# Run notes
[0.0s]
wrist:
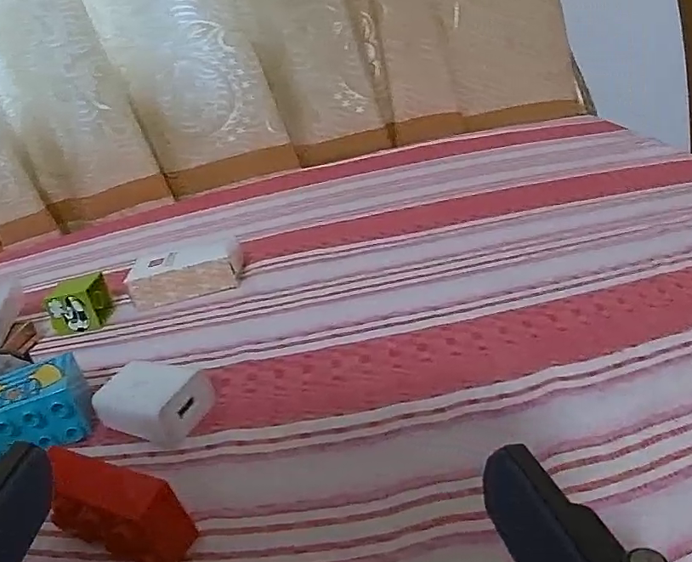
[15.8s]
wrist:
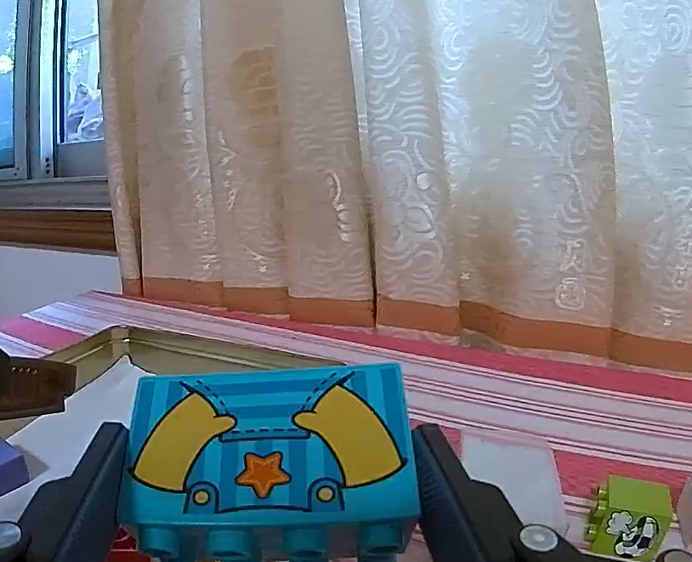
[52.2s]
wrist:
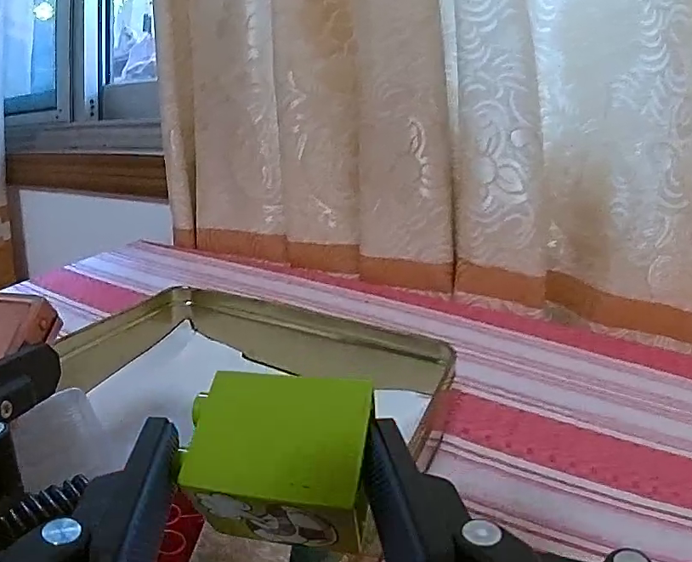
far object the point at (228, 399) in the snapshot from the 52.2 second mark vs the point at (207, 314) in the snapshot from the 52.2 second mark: the point at (207, 314) in the snapshot from the 52.2 second mark
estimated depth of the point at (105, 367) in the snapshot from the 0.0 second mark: 11.2 in
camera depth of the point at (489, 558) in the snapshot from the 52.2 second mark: 2.8 in
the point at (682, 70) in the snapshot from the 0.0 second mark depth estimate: 24.4 in
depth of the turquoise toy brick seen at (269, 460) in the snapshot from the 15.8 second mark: 4.1 in
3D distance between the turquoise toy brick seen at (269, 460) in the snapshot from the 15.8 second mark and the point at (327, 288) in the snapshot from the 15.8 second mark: 17.5 in
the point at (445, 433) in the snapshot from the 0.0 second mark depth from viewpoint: 7.7 in
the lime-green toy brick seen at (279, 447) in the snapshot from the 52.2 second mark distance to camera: 4.1 in
